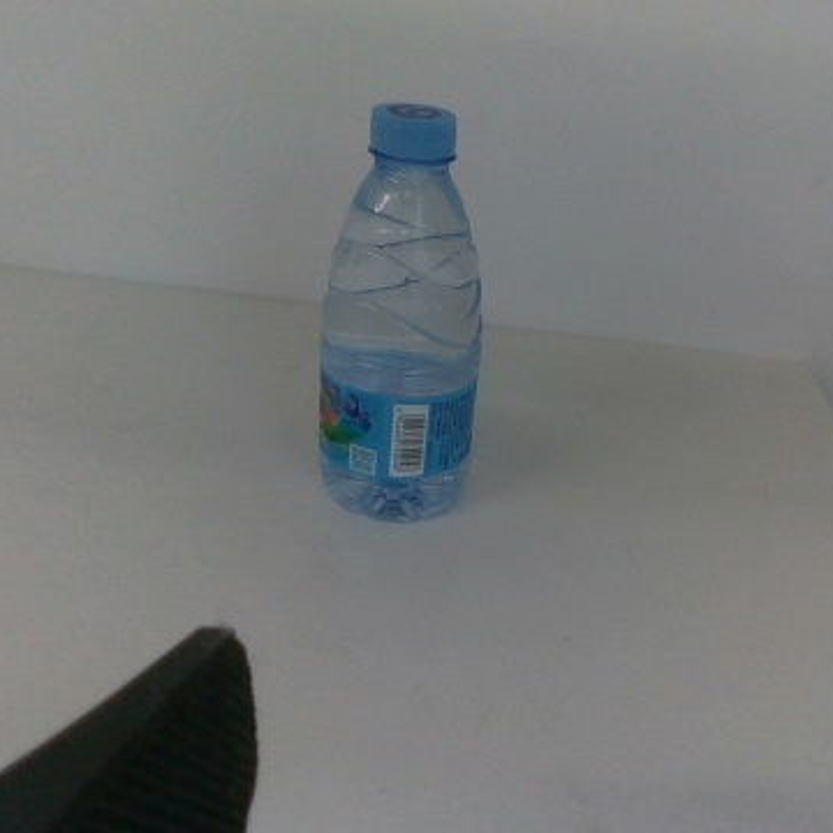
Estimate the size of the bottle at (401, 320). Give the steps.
True span ≈ 17.1 cm
Edge pixels: (396, 519), (407, 105)
Span in pixels = sqrt((407 - 396)^2 + (519 - 105)^2) = 414 px
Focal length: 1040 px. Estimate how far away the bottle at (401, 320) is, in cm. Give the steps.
Distance = focal length * true span / span in pixels = 1040 * 17.1 / 414 = 43.0 cm
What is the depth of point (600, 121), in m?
0.595
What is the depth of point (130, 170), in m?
0.604
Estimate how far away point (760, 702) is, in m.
0.376
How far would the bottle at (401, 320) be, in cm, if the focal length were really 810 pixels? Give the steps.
Distance = focal length * true span / span in pixels = 810 * 17.1 / 414 = 33.5 cm
